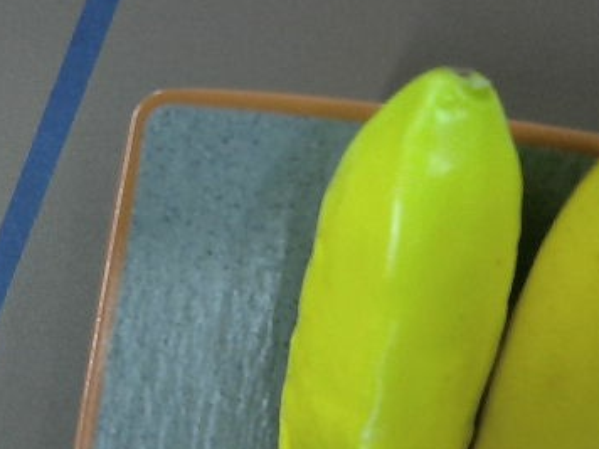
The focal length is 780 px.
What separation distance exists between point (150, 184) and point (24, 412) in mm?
123

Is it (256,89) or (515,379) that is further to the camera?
(256,89)

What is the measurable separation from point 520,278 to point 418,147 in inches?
1.64

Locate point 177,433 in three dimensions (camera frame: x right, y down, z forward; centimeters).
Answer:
(-2.9, 4.9, 18.8)

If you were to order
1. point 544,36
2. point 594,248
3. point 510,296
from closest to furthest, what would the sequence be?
1. point 594,248
2. point 510,296
3. point 544,36

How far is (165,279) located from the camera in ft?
0.582

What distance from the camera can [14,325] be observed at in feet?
0.816

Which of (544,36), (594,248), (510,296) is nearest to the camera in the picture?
(594,248)

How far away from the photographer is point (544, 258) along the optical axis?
151 millimetres

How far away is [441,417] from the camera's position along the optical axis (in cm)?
15.1

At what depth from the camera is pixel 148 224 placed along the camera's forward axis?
6.80 inches

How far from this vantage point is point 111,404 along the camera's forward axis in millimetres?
188

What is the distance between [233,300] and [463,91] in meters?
0.069

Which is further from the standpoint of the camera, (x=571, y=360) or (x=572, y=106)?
(x=572, y=106)

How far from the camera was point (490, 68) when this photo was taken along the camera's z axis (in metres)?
0.213

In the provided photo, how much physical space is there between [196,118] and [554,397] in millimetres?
86

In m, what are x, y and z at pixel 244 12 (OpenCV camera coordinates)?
(-0.016, -0.061, 0.221)

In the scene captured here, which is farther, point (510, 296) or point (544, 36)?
point (544, 36)

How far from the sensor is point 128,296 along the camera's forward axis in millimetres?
180

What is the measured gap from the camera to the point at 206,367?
18.3 centimetres

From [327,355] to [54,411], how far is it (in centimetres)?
13.4

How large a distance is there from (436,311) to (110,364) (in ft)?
0.269

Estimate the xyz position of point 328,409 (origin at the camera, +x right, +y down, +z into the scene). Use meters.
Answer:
(0.005, 0.035, 0.152)
